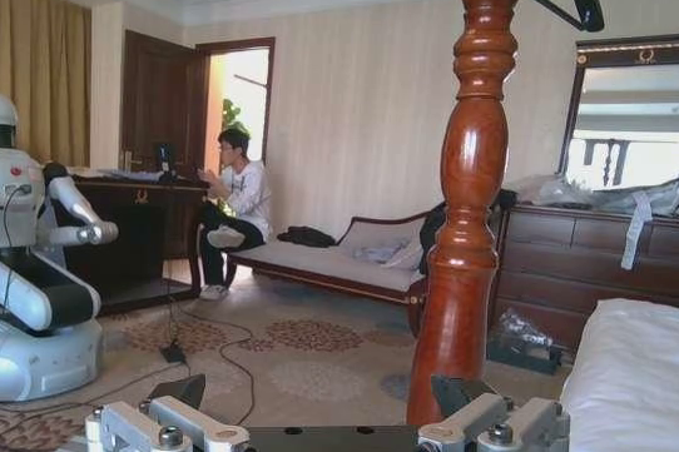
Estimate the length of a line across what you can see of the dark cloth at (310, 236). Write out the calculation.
True size ≈ 41.9 cm
Edge pixels: (285, 232), (335, 241)
Size in pixels = √((335 − 285)² + (241 − 232)²) = 51 px
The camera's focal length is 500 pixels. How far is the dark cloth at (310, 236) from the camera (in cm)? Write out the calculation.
Depth = focal length × true size ÷ size in pixels = 500 × 41.9 ÷ 51 = 410.8 cm
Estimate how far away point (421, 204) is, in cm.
375.8
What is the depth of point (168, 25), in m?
4.66
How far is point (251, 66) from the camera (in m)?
4.75
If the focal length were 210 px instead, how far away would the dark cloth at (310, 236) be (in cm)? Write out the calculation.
Depth = focal length × true size ÷ size in pixels = 210 × 41.9 ÷ 51 = 172.5 cm
